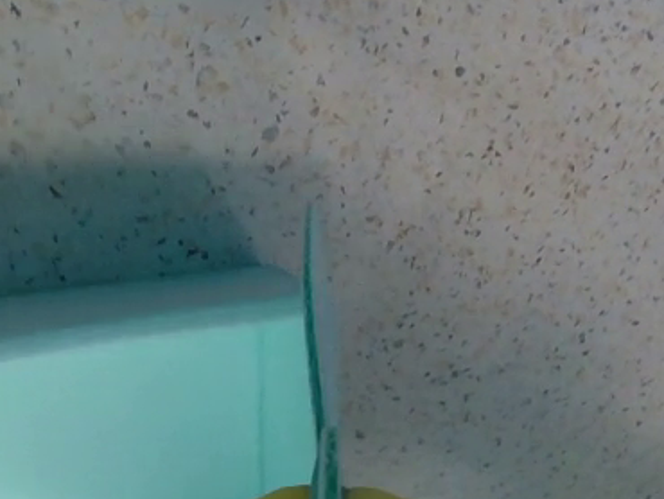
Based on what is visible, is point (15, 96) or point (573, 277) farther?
point (573, 277)

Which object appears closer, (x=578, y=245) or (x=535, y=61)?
(x=535, y=61)

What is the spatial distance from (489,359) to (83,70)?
16.9 cm

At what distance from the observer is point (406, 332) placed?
0.775ft

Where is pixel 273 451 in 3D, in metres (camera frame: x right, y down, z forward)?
(-0.018, 0.062, 0.212)

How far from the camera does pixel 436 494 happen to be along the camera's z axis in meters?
0.267

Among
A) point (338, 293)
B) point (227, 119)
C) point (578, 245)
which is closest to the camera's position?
point (227, 119)

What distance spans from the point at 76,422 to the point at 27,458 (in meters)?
0.015

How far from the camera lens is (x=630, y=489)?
319mm

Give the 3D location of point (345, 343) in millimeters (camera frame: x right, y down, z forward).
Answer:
(4, 31, 227)

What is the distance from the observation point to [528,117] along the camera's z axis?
0.754ft

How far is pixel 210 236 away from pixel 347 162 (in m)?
0.046

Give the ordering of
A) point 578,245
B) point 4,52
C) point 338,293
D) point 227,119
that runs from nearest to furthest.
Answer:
point 4,52, point 227,119, point 338,293, point 578,245

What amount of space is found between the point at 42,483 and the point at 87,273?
59 millimetres

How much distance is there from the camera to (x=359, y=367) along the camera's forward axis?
0.762 feet

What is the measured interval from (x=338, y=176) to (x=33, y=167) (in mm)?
84

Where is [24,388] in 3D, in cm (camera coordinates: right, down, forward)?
(-7.9, 3.6, 17.7)

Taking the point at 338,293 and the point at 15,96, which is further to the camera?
the point at 338,293

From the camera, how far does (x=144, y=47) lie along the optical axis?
0.570ft

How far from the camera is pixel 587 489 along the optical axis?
0.306 metres

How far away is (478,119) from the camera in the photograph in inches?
8.73

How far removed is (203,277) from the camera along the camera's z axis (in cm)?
19.6

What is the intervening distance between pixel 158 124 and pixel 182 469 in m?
0.099
